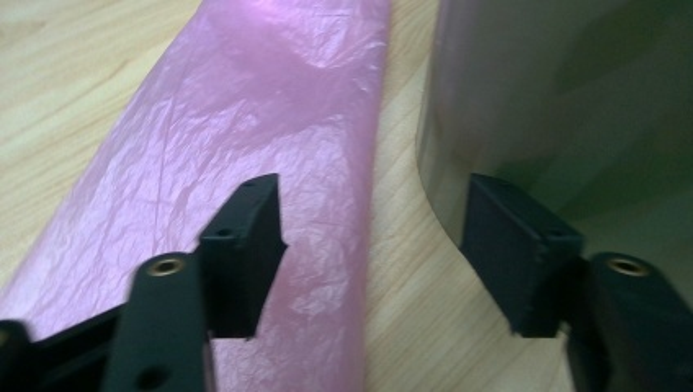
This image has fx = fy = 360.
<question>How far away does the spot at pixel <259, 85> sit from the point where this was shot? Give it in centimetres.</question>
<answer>18.2 cm</answer>
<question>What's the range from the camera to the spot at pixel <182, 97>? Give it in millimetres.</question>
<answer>175 mm</answer>
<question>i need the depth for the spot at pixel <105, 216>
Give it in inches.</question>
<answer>5.4 in</answer>
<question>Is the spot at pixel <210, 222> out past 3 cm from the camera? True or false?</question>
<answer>true</answer>
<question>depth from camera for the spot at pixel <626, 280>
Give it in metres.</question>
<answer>0.062 m</answer>
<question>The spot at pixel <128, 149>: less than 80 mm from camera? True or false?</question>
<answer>false</answer>
